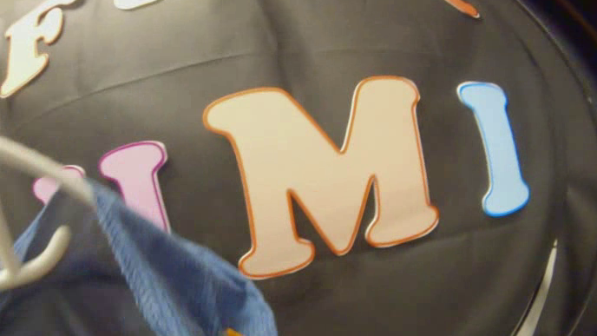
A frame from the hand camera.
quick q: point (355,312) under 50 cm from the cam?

yes

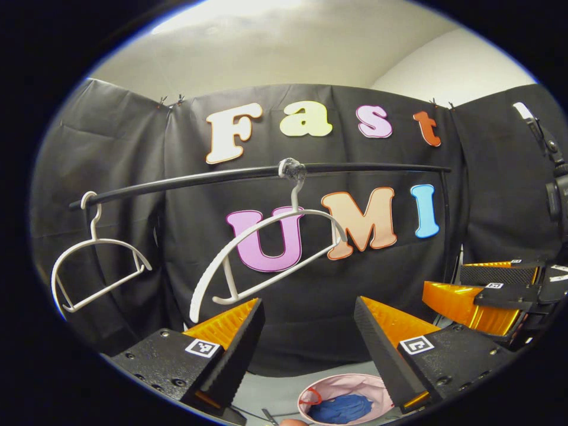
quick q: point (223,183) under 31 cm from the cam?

no

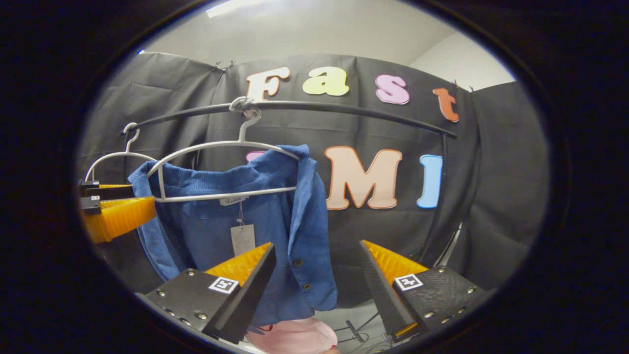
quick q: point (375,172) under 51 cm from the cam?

no

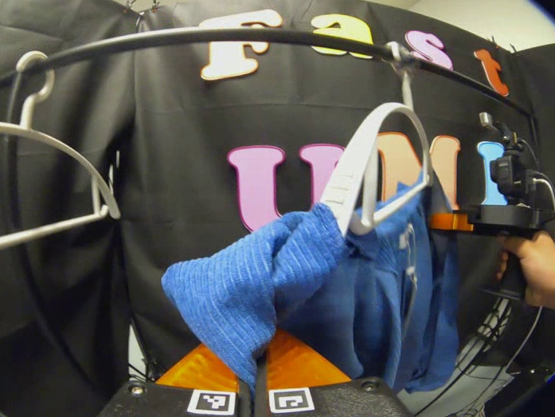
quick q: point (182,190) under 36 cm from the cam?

no

